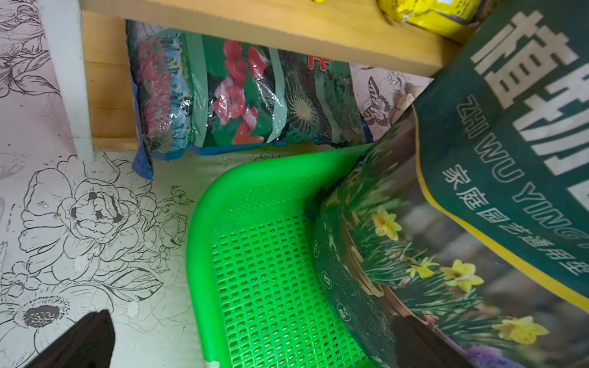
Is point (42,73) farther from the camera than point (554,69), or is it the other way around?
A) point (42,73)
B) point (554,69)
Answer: A) point (42,73)
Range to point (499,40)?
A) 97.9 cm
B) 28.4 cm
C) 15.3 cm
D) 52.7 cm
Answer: C) 15.3 cm
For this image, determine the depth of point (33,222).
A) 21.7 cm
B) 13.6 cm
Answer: A) 21.7 cm
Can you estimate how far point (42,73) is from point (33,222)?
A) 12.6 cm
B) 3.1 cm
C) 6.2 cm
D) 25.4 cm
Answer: A) 12.6 cm
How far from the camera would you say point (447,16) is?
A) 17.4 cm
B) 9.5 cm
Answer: A) 17.4 cm
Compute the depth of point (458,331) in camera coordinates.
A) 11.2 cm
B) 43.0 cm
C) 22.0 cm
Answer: C) 22.0 cm
